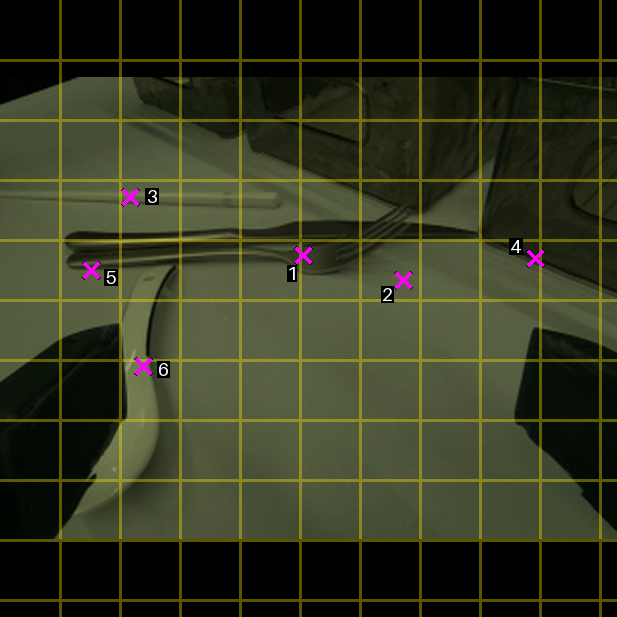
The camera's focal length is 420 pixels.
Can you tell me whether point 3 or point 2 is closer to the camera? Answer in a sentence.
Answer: Looking at point 3 and point 2, what sits nearer the lens is point 2.
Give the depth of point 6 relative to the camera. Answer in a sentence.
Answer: The depth of point 6 is 16.4 cm.
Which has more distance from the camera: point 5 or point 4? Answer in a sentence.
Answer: Between point 4 and point 5, the one lying at greater depth is point 5.
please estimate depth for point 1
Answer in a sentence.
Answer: In this image, the depth of point 1 is roughly 21.4 cm.
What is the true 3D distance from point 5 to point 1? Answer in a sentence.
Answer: Point 1 lies at a distance from point 5 of about 12.2 cm.
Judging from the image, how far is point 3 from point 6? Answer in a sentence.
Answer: The distance of point 3 from point 6 is about 15.9 cm.
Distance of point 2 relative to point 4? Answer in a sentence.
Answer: The Euclidean distance from point 4 to point 2 measures 6.0 cm.
